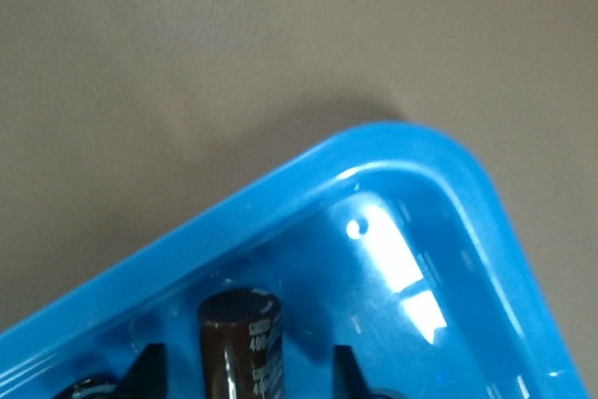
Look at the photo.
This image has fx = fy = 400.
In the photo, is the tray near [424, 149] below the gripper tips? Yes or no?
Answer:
No
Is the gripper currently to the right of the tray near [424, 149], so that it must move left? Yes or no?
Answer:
No
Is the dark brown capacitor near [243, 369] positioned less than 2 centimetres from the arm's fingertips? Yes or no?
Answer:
No
